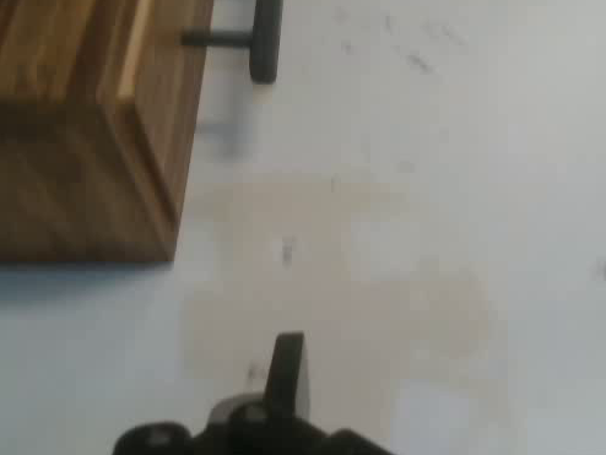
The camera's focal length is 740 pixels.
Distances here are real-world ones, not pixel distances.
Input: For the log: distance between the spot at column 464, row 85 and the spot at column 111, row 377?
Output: 28.4 centimeters
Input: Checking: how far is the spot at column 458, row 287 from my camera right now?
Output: 40.8 centimeters
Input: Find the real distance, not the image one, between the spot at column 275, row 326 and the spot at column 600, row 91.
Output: 26.2 centimeters
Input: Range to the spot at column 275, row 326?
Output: 40.2 centimeters
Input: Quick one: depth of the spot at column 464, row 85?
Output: 48.7 centimeters
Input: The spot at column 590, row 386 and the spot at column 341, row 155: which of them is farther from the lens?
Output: the spot at column 341, row 155
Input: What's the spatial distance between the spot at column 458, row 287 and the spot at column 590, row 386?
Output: 8.4 centimeters
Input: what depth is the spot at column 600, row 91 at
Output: 47.6 centimeters
